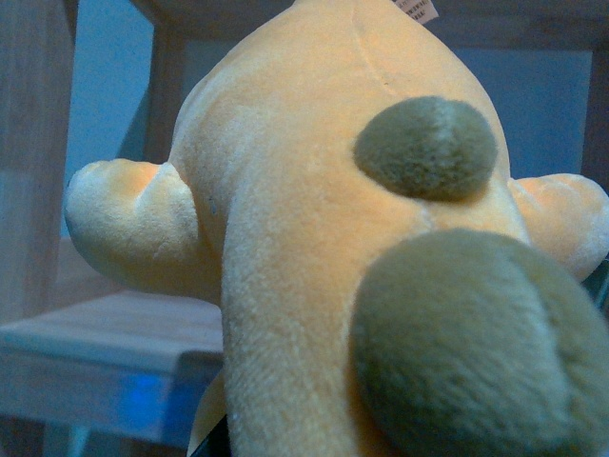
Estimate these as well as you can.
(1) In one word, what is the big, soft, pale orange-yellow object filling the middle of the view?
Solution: Plush
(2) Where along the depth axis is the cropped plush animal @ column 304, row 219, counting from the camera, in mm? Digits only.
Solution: 62
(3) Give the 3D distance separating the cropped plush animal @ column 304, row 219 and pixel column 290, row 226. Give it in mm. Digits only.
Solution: 3
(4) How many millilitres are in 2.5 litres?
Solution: 2500 millilitres
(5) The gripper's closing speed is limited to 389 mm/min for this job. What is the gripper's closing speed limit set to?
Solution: The closing speed limit is 389 mm/min.
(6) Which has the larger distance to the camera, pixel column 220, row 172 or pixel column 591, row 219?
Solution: pixel column 591, row 219
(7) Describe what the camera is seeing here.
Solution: A soft toy with two rounded greenish-brown parts is seen up close, with a wooden frame and a blue wall behind it.
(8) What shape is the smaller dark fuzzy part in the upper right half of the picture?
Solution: It is a rounded oval.
